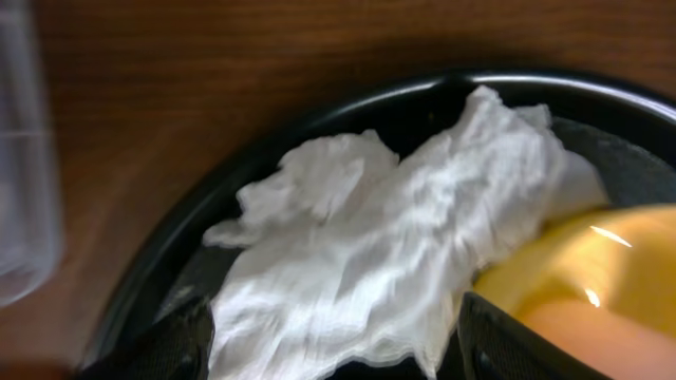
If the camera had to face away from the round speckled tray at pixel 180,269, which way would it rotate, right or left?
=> Right.
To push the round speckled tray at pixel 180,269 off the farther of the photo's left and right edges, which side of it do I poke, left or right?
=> Left.
